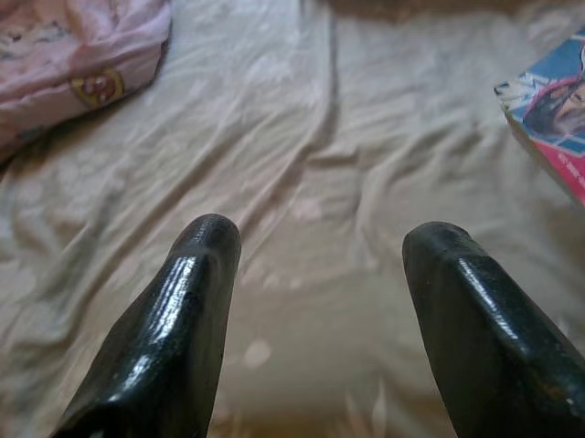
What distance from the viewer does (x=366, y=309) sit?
0.30 metres

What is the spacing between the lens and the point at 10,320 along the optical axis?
349 mm

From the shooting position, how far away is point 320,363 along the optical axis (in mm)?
281

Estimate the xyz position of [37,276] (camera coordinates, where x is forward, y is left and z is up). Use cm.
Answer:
(38.1, 26.7, -6.0)

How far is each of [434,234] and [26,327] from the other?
39.4 cm

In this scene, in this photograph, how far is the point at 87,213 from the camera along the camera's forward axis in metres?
0.43

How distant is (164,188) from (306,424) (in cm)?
30.3

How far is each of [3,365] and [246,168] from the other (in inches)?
11.71

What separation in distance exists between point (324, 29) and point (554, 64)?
412mm

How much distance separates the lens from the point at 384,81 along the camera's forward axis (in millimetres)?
496

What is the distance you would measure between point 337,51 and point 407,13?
0.505 feet

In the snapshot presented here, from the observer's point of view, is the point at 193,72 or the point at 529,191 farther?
the point at 193,72

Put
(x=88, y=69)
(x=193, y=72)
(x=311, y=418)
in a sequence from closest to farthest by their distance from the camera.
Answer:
(x=311, y=418) < (x=88, y=69) < (x=193, y=72)

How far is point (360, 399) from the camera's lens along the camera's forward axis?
0.871 ft

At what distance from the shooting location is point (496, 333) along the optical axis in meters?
0.06

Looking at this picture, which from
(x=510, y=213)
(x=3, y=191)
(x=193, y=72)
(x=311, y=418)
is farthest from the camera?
(x=193, y=72)

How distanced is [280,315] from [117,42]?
1.745 ft

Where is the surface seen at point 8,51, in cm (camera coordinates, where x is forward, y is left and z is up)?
(75.1, 58.5, 34.6)

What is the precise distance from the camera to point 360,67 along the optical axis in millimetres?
529

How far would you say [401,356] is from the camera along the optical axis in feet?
0.90

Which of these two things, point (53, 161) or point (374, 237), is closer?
point (374, 237)

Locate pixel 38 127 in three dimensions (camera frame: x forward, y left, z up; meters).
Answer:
(0.520, 0.363, 0.132)

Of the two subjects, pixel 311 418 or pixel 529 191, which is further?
pixel 529 191
